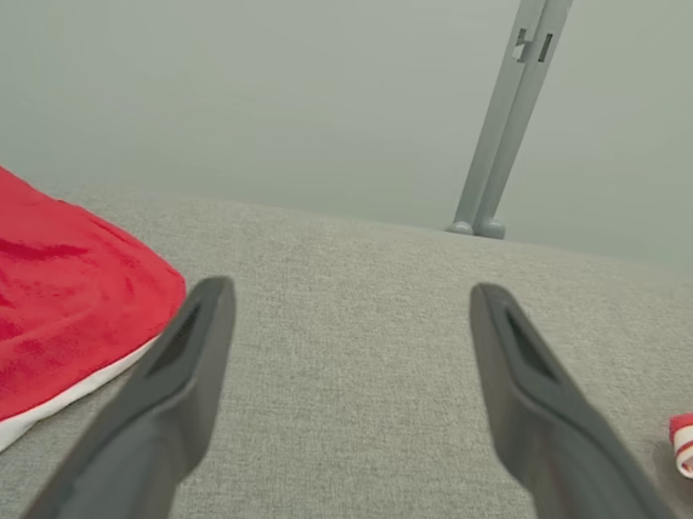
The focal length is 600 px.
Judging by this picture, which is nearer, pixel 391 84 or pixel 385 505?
pixel 385 505

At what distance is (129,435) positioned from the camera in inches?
2.81

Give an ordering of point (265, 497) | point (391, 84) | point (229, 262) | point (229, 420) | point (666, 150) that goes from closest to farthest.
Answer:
point (265, 497), point (229, 420), point (229, 262), point (391, 84), point (666, 150)

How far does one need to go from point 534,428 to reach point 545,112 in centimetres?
75.5

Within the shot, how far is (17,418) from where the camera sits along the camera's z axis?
22.7cm

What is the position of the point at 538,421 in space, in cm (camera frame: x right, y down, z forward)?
(2.5, 2.1, 7.7)

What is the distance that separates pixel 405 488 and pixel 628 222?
735 millimetres

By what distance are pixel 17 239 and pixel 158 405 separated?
0.865ft

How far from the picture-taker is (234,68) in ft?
2.248

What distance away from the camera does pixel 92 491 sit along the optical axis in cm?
6.5

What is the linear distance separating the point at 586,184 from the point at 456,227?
0.613 feet

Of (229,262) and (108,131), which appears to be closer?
(229,262)

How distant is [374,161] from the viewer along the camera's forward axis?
0.761 metres

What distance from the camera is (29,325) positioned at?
0.860ft

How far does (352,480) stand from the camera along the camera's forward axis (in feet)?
0.798

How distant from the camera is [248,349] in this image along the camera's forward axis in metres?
0.297

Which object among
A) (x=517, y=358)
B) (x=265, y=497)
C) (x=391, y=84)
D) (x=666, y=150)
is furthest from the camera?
(x=666, y=150)

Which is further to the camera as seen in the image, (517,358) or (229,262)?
(229,262)

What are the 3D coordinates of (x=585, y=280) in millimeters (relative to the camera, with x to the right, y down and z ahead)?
(179, 16, 446)

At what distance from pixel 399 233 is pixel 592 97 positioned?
44.5 centimetres

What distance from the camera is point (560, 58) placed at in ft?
2.404

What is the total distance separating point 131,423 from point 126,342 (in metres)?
0.209

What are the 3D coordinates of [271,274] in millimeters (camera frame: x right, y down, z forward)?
(-46, 9, 363)
